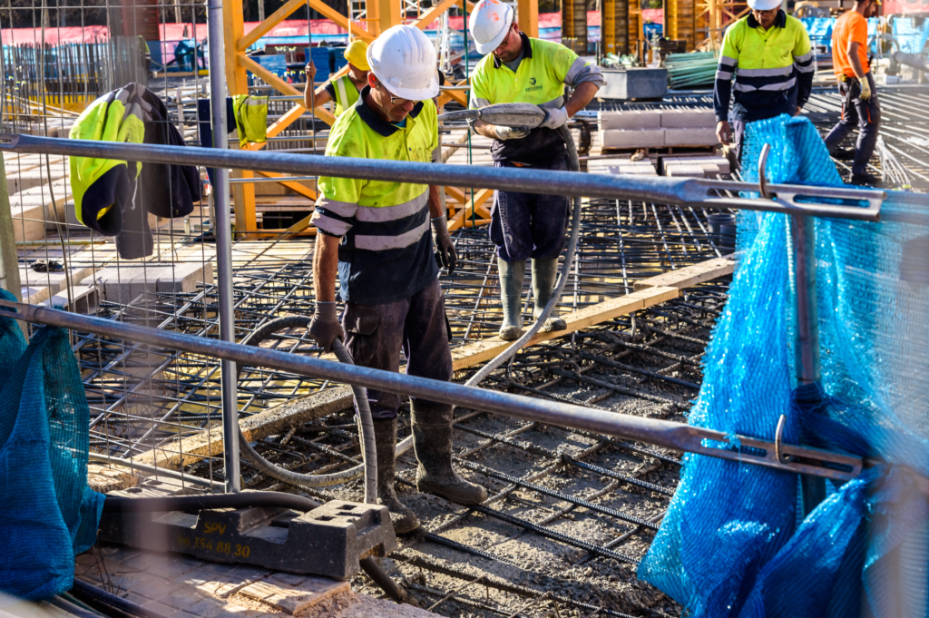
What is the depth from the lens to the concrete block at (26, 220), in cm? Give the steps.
Edges: (27, 204), (27, 241)
Real size parallel to the image plane ≈ 27.9 cm
Size in the image = 241 - 204 = 37 px
Focal length ≈ 930 px
Distance from the camera = focal length × real size / size in the image = 930 × 27.9 / 37 = 701.3 cm
